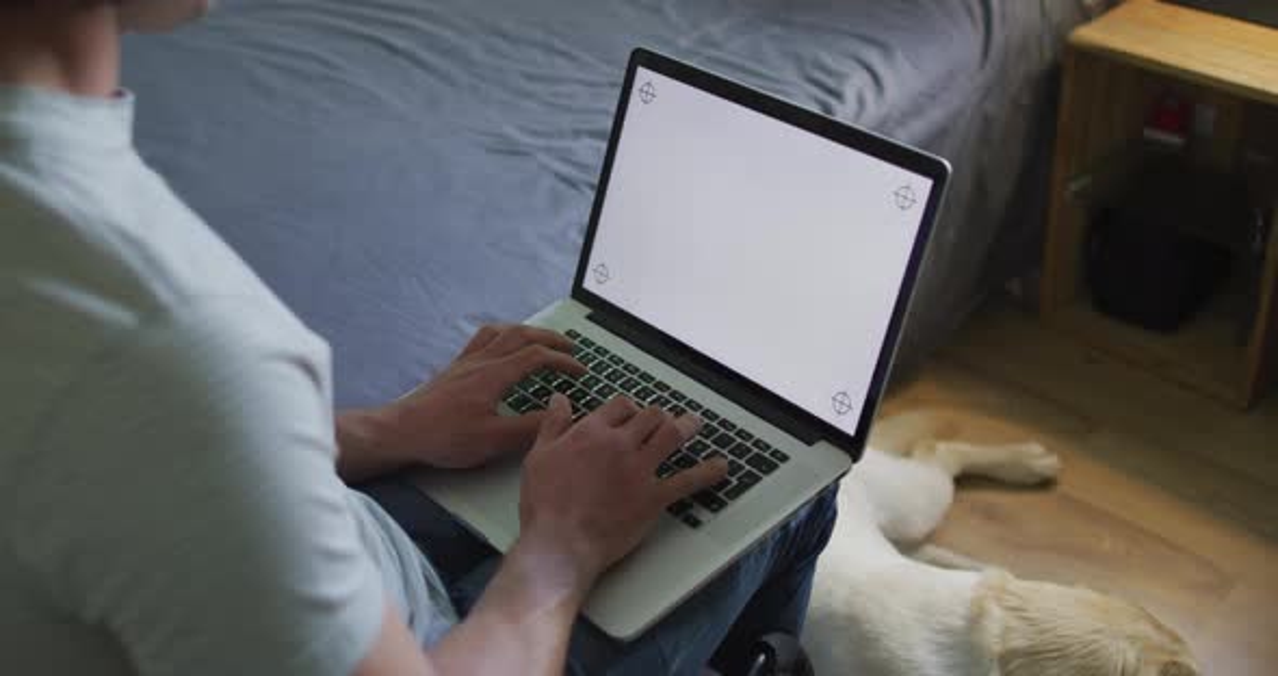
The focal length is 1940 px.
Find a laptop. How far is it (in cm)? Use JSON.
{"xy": [726, 315], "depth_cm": 166.7}
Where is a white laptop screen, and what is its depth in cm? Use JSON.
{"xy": [757, 241], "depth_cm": 165.3}
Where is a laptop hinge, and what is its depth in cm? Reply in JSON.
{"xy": [707, 375], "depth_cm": 166.5}
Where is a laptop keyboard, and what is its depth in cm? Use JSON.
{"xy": [670, 399], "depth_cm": 164.0}
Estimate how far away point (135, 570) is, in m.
1.112
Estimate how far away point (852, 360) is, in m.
1.572
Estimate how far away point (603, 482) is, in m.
1.445
